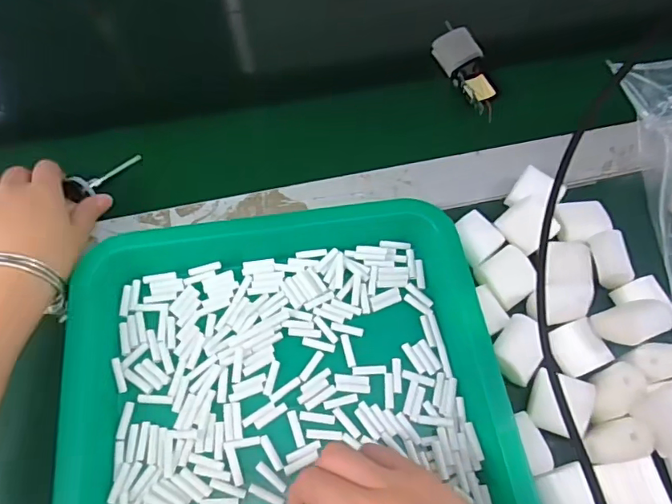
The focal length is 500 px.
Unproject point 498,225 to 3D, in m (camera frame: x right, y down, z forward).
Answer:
(0.123, -0.020, 0.379)

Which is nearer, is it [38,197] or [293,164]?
[38,197]

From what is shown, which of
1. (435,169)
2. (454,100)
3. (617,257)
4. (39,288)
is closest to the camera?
(39,288)

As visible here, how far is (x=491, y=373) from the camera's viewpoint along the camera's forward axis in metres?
0.313

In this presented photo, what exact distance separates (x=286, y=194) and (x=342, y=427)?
0.597ft

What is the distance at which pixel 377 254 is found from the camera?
0.366 m

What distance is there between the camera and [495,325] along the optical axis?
336mm

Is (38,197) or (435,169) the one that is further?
(435,169)

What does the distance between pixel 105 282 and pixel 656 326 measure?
1.164ft

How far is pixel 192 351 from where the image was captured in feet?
1.089

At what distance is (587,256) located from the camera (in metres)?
0.360

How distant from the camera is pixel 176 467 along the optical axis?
0.983 feet

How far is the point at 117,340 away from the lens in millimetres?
332

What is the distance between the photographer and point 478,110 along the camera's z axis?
1.454 ft

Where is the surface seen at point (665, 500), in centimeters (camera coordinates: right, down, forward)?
(19.1, 14.4, 29.0)

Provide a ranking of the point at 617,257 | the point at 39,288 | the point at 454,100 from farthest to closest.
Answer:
the point at 454,100
the point at 617,257
the point at 39,288

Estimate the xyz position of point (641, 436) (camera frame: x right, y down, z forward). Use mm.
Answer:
(179, 108, 293)

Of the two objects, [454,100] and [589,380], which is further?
[454,100]

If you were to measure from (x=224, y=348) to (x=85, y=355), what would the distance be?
8.3 centimetres

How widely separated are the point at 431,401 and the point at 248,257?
0.529 ft

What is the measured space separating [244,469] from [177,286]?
0.131 metres

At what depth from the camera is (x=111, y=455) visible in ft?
0.986

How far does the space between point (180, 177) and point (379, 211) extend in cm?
20.6
